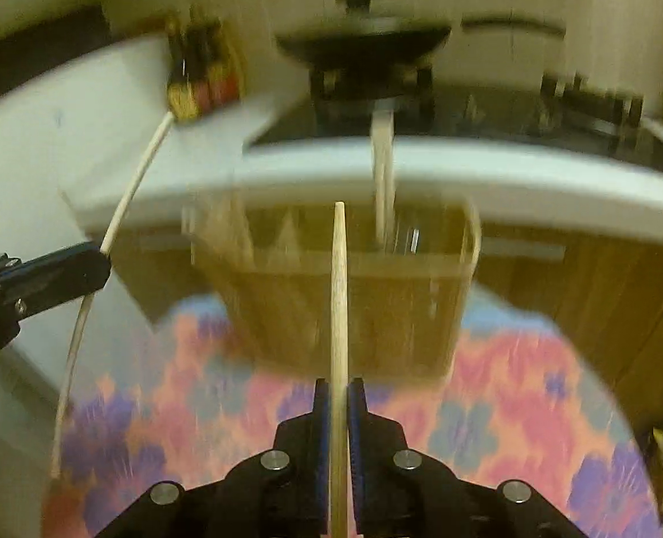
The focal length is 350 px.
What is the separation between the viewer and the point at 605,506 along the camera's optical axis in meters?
0.163

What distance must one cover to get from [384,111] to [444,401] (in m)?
0.434

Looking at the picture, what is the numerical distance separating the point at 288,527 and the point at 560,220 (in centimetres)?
38.5

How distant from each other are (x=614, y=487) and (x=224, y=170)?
54.6 cm

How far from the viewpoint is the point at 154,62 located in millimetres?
664

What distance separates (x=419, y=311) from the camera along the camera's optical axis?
21.7cm

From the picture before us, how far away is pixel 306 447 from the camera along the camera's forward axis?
0.265 feet

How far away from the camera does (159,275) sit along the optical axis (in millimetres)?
598

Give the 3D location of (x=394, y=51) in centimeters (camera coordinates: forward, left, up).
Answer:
(46.8, -9.4, 34.3)

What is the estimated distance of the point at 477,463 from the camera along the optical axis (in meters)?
0.223

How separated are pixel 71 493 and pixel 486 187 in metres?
0.540

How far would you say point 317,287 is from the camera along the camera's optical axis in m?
0.218

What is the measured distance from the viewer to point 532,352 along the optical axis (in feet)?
0.932

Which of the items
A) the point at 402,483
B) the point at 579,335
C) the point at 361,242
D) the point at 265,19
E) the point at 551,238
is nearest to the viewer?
the point at 402,483

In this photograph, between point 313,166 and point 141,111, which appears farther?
point 141,111

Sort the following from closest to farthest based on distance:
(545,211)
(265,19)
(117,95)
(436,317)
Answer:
(436,317) → (545,211) → (117,95) → (265,19)

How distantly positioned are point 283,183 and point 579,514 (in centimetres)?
43.3

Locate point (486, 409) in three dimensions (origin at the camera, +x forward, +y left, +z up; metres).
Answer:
(0.255, -0.130, -0.114)

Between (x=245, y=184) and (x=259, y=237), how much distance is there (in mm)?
144

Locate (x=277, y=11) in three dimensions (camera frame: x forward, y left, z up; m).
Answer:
(0.733, 0.143, 0.680)

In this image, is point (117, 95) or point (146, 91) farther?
point (146, 91)

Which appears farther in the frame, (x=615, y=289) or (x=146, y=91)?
(x=146, y=91)

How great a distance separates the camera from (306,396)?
11.64 inches
